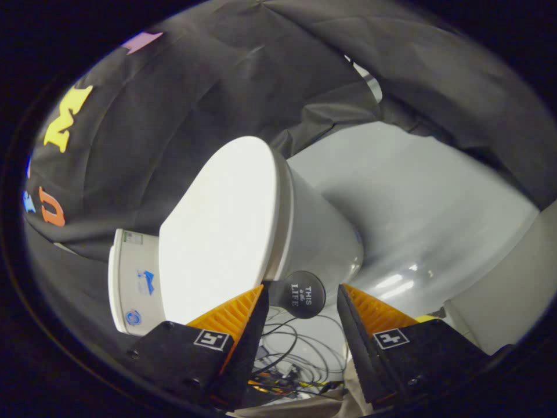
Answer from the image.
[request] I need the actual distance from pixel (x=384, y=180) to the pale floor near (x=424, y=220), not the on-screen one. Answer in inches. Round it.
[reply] about 8 inches
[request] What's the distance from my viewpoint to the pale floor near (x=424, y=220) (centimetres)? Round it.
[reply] about 40 centimetres
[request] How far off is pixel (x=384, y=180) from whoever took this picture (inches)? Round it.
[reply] about 21 inches
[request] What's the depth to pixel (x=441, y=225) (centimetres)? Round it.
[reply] about 35 centimetres
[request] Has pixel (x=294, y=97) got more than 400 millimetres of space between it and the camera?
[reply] yep
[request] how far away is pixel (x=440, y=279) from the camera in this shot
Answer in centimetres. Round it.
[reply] about 30 centimetres
